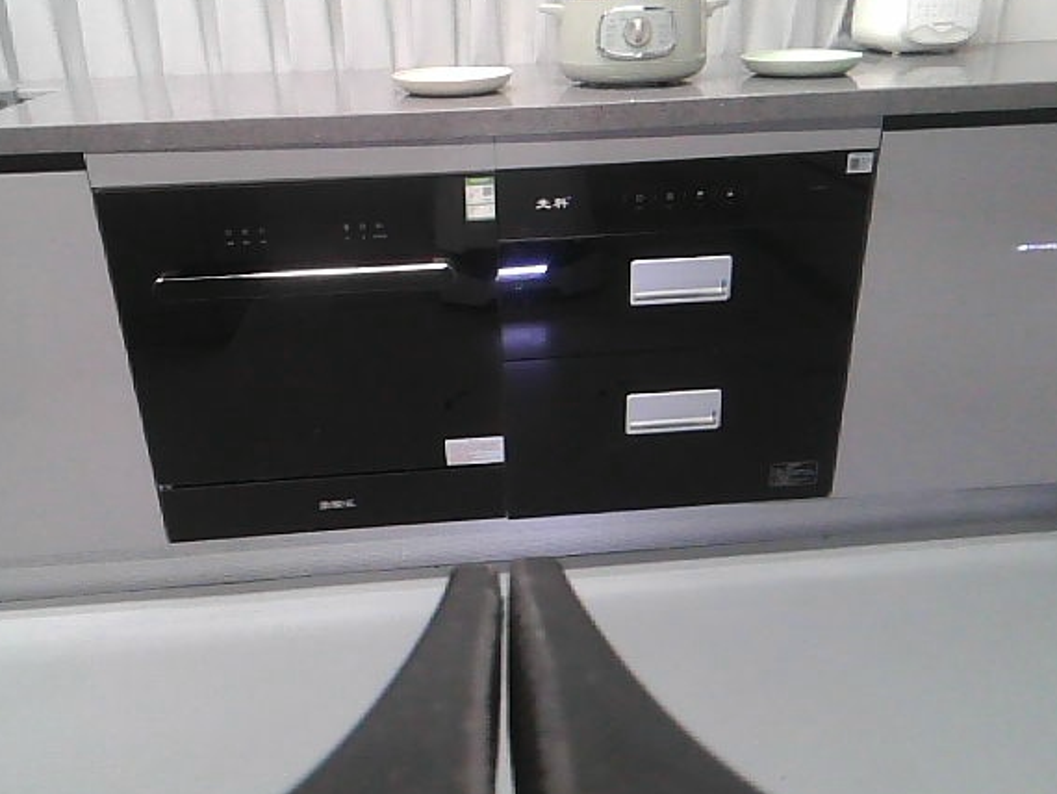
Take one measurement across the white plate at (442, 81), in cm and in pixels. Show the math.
True span ≈ 17.4 cm
Opposite edges: (395, 81), (507, 81)
Span in the image = 507 − 395 = 112 px
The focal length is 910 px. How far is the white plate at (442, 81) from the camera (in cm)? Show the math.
Depth = focal length × true span ÷ span in the image = 910 × 17.4 ÷ 112 = 141.4 cm
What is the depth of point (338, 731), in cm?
130.7
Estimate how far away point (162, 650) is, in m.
1.486
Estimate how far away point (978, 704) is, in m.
1.315
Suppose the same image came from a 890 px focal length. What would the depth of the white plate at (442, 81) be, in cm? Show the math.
Depth = focal length × true span ÷ span in the image = 890 × 17.4 ÷ 112 = 138.3 cm
